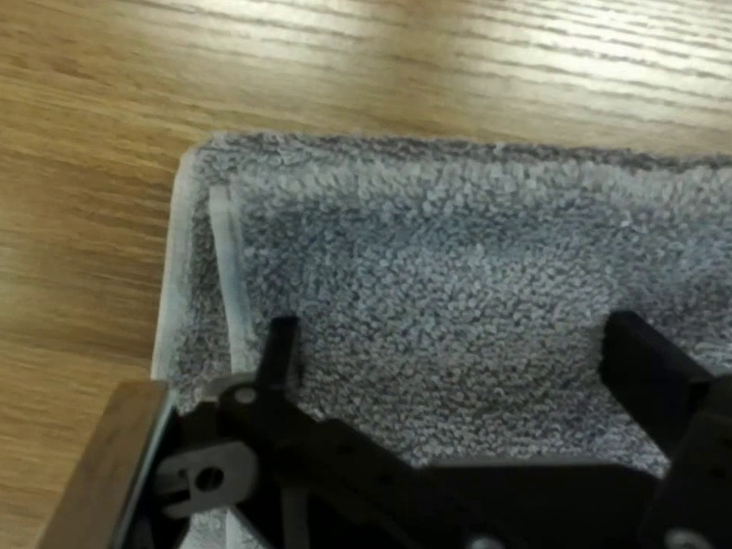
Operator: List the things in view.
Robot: A grey towel, a wooden surface and a black gripper.
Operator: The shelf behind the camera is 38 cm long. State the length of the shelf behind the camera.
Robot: 38 cm
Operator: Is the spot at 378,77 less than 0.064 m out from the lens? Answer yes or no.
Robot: no
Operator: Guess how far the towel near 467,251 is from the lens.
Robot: The camera is 0.154 m from the towel near 467,251.
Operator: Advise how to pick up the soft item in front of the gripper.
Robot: Pinch a folded edge or corner firmly between the fingers and lift it slowly so it doesn't unfold.
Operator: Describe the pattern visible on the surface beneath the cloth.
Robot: It has streaky wood grain lines running across it.
